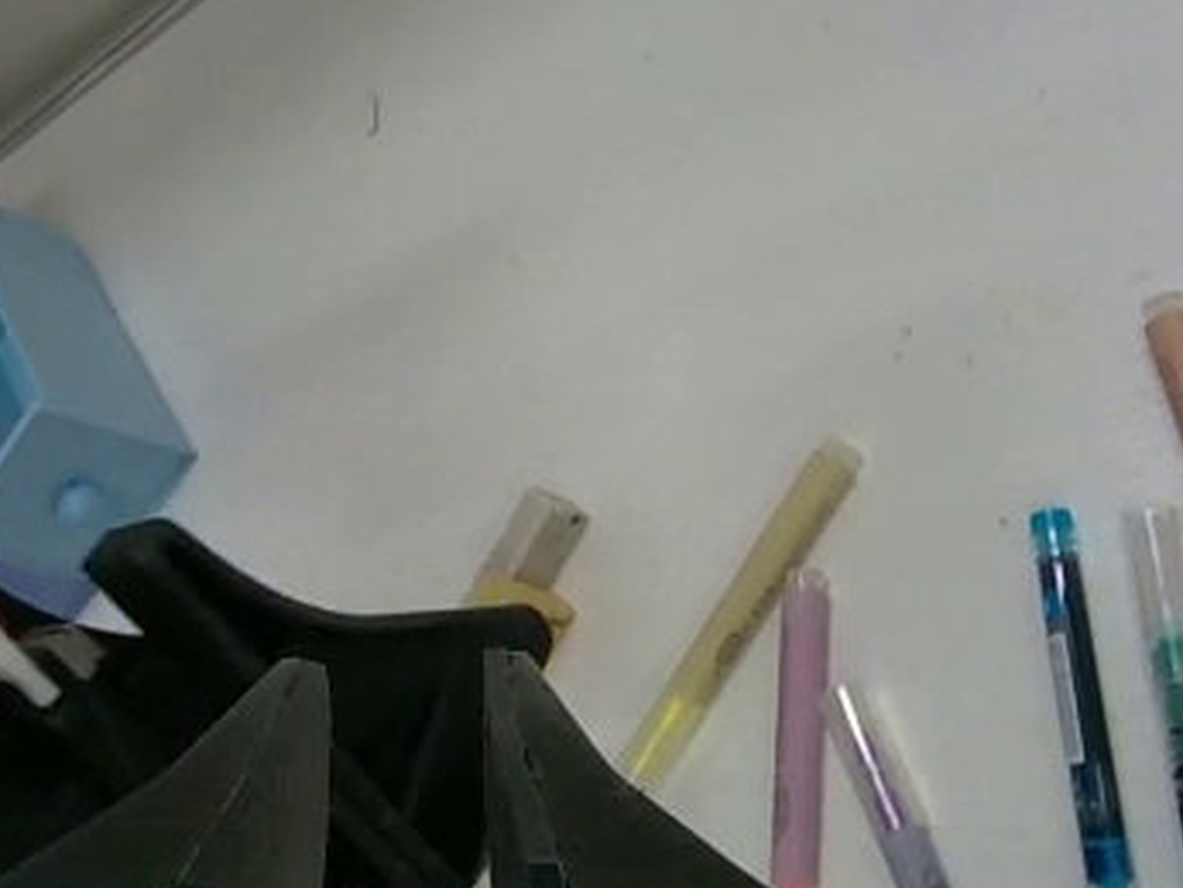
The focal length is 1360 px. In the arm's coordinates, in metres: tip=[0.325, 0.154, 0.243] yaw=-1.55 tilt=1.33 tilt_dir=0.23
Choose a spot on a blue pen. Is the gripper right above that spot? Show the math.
Blue pen: pixel (1098, 807)
Spot straight below the gripper: (1071, 854)
Gap right in the image ~ 0.009 m
Gap up in the image ~ 0.009 m
Image right, in the arm's axes = (cos(yaw), sin(yaw)) = (cos(-1.55), sin(-1.55)) = (0.021, -1.000)
Image up, in the arm's axes = (-sin(yaw), cos(yaw)) = (1.000, 0.021)
Move = gap right * image right + gap up * image up = 0.009 * (0.021, -1.000) + 0.009 * (1.000, 0.021) = (0.009, -0.009) m
New position = tip + move = (0.325, 0.154) + (0.009, -0.009) = (0.334, 0.145) m
Length of the move = sqrt(0.009**2 + (-0.009)**2) = 0.013 m
Lined up (within 0.02 m)? 0.013 < 0.02, so yes
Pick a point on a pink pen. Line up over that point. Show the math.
Pink pen: pixel (807, 605)
Spot straight below the gripper: (1071, 854)
Gap right in the image ~ -0.053 m
Gap up in the image ~ 0.068 m
Image right, in the arm's axes = (cos(yaw), sin(yaw)) = (cos(-1.55), sin(-1.55)) = (0.021, -1.000)
Image up, in the arm's axes = (-sin(yaw), cos(yaw)) = (1.000, 0.021)
Move = gap right * image right + gap up * image up = -0.053 * (0.021, -1.000) + 0.068 * (1.000, 0.021) = (0.067, 0.054) m
New position = tip + move = (0.325, 0.154) + (0.067, 0.054) = (0.392, 0.208) m
Length of the move = sqrt(0.067**2 + 0.054**2) = 0.086 m
Lined up before the move (within 0.02 m)? 0.086 >= 0.02, so no
